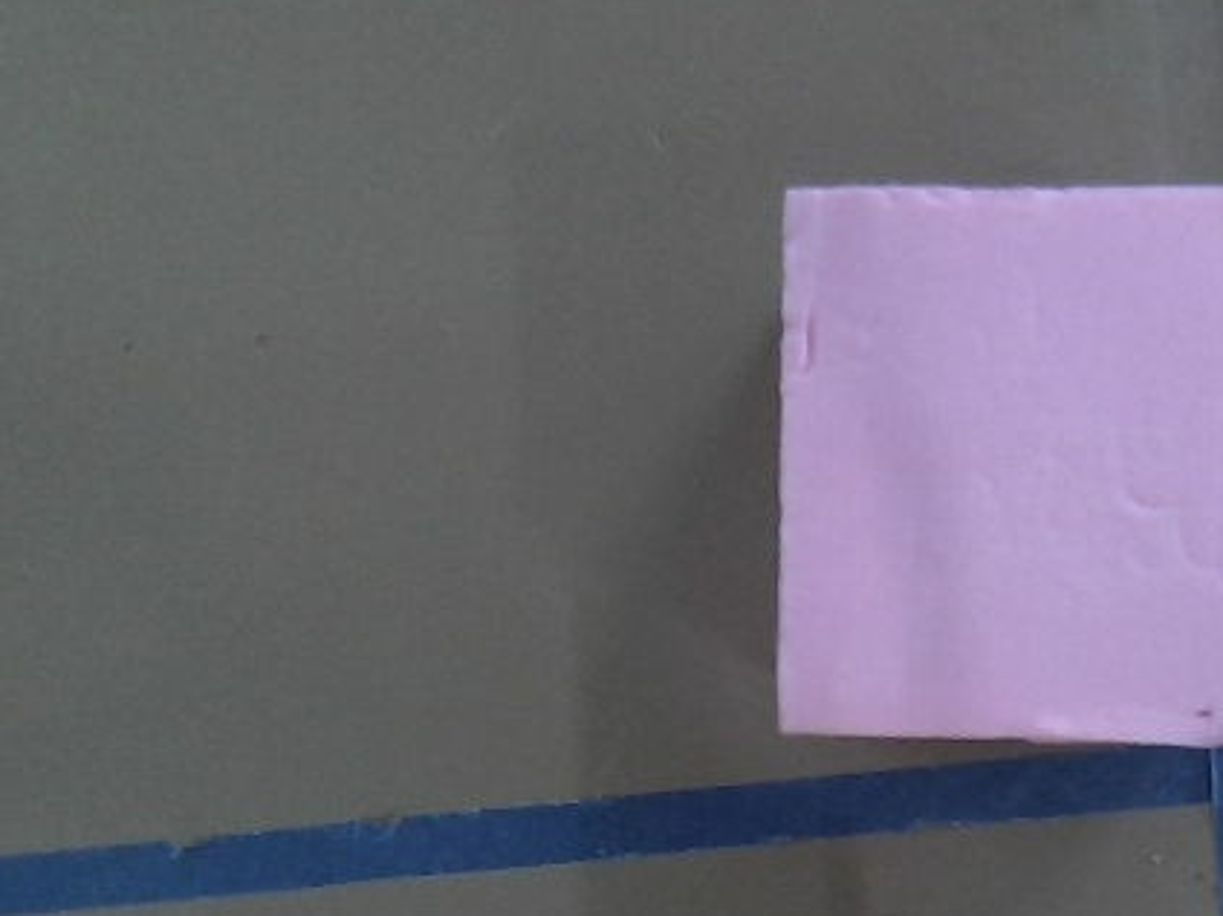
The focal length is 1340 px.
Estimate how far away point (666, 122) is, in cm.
20.1
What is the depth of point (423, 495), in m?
0.21
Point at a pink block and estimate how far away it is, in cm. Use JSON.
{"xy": [1074, 403], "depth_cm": 14.4}
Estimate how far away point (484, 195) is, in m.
0.20
